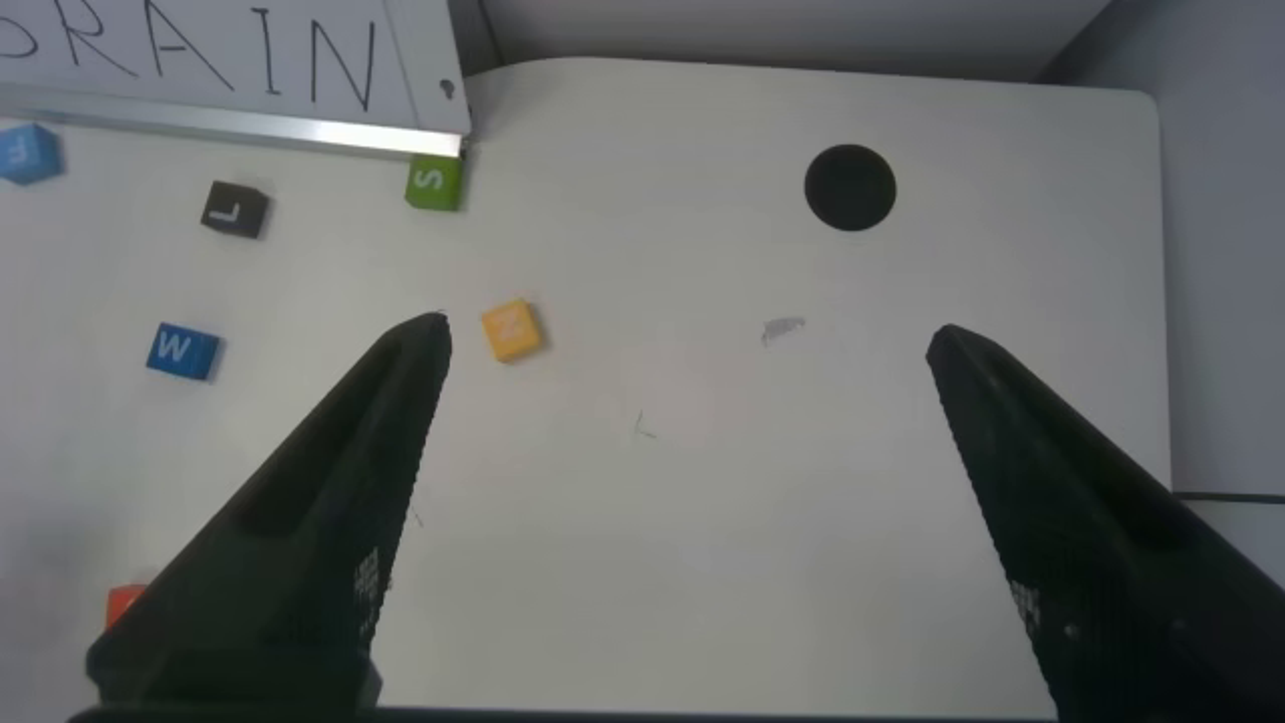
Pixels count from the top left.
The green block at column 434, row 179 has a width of 3.3 cm.
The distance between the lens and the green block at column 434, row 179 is 40.8 cm.
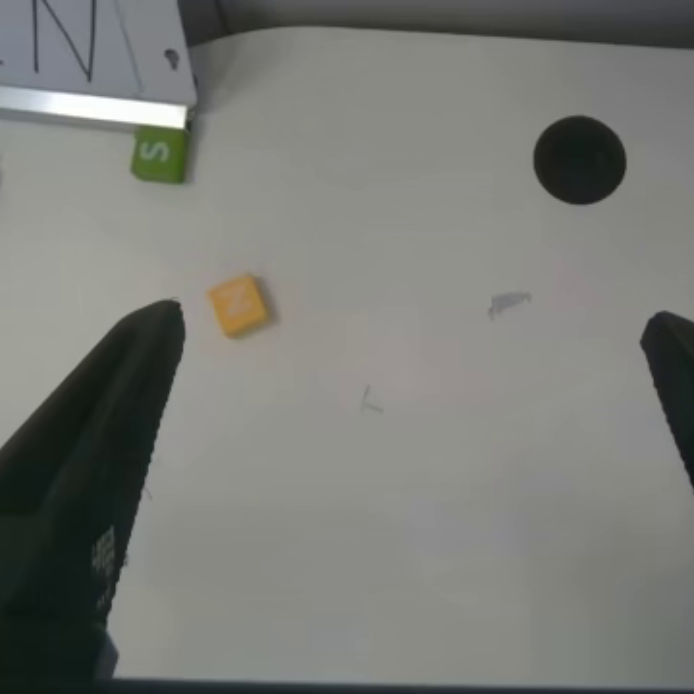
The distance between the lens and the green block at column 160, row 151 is 38.9 cm.
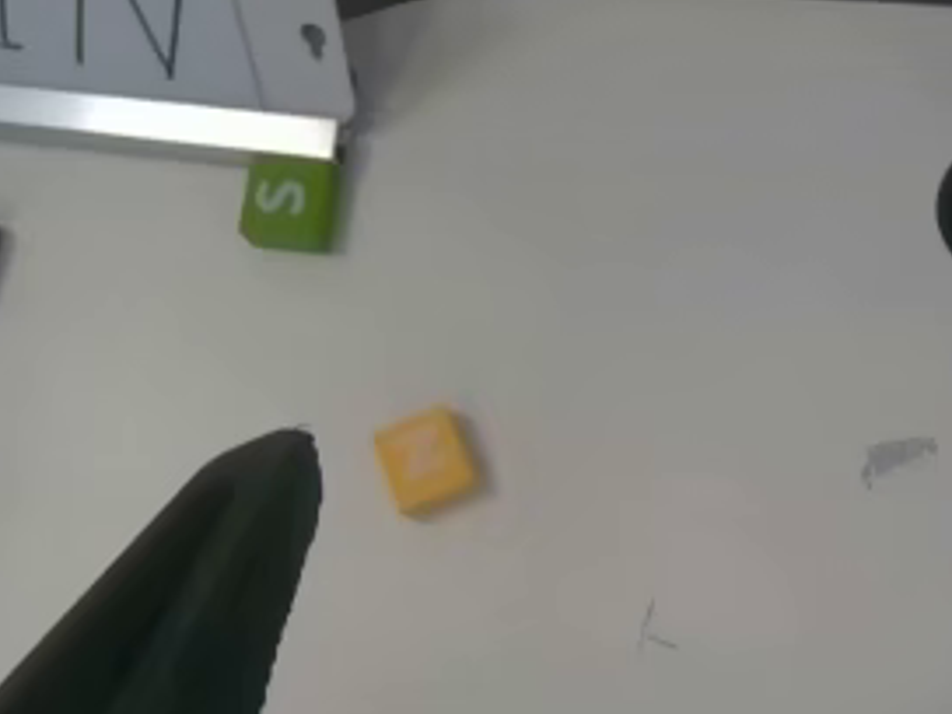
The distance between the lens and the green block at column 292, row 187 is 40.9 cm.
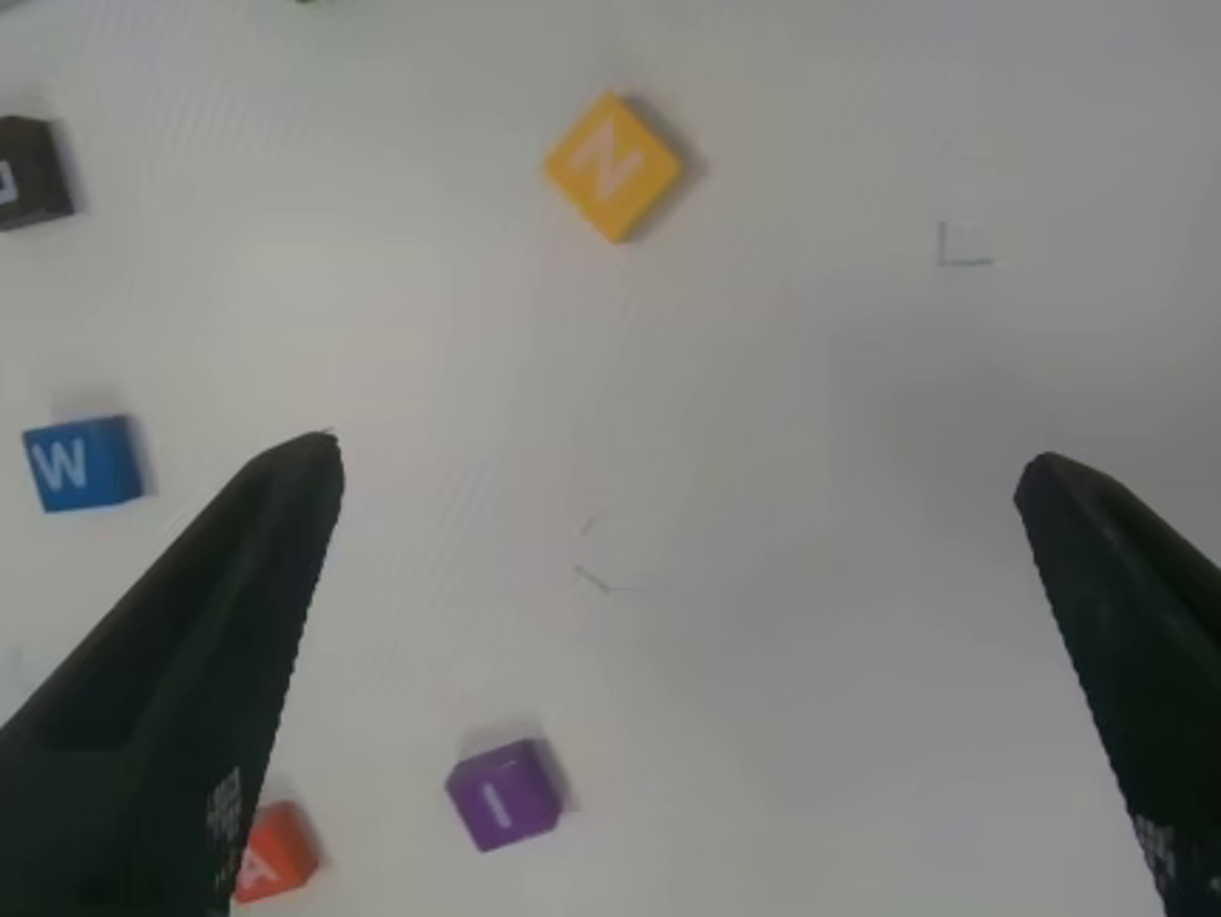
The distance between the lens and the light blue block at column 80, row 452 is 30.7 cm.
